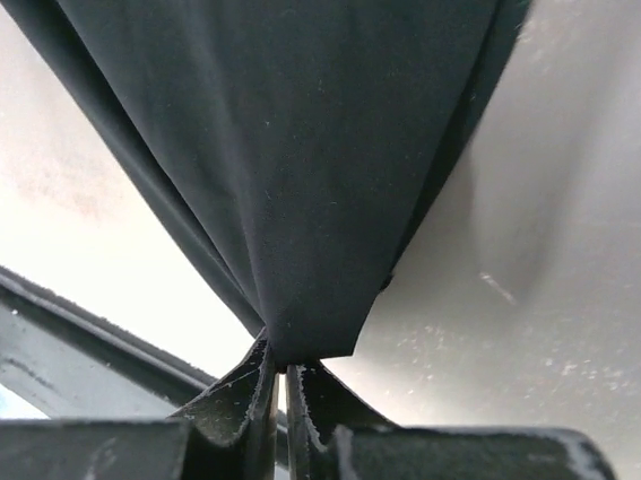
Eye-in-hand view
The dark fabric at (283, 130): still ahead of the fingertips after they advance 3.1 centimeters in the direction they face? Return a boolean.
false
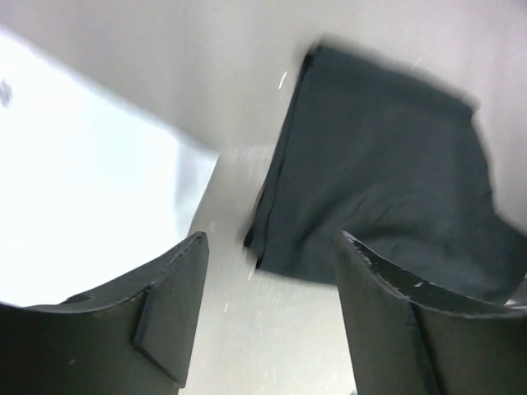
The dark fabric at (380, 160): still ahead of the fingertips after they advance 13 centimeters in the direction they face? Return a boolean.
false
